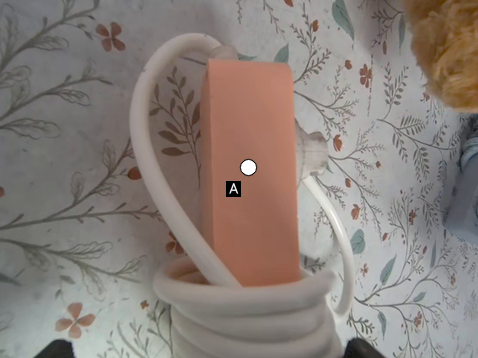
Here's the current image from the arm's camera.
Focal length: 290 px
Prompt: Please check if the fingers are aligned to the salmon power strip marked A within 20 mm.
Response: no

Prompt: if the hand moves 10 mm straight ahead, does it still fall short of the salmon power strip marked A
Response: yes

